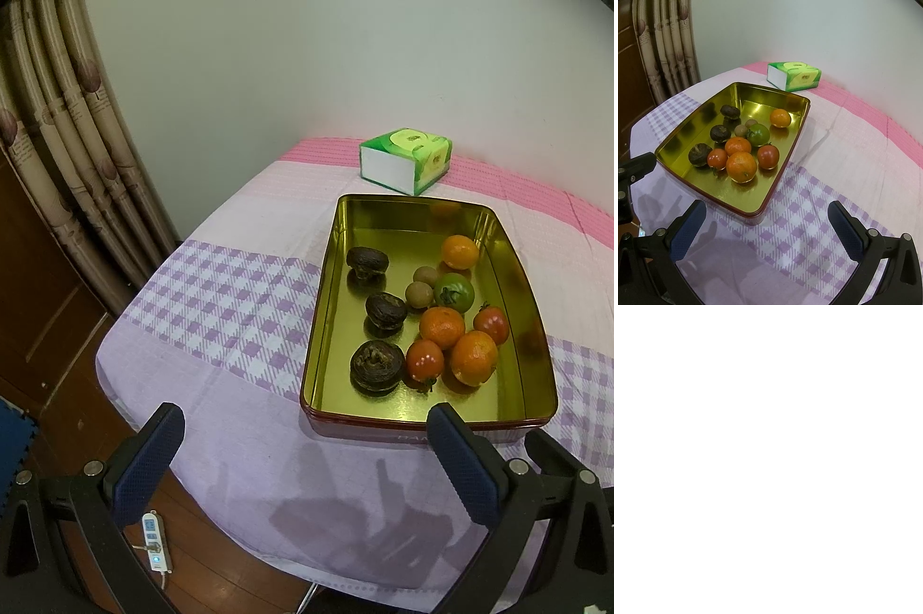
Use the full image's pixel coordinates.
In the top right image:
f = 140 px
[request] Estimate the distance from the camera to the green tomato near (759,135). Tell me briefly.
[reply] Somewhere near 22.1cm.
[request] If you measured from the camera, would the surface at (687,56) or the gold metal tray near (784,164) be closer? Answer in a sentence.
[reply] Pretty sure it's the gold metal tray near (784,164).
[request] Depth of the surface at (776,97) from the viewer? Tell me briefly.
[reply] Depth: 28.9cm.
[request] distance from camera to the surface at (709,168)? Tell me briefly.
[reply] 20.8cm.
[request] Could you check if the surface at (844,88) is closer to the camera than 100cm? Yes or no?
[reply] Yes.
[request] Is it the surface at (741,245) or the surface at (724,71) that's farther from the camera? Answer in a sentence.
[reply] The surface at (724,71) sits farther back.
[request] distance camera the surface at (827,194)
Tell me briefly.
[reply] Roughly 19.3cm from the viewpoint.
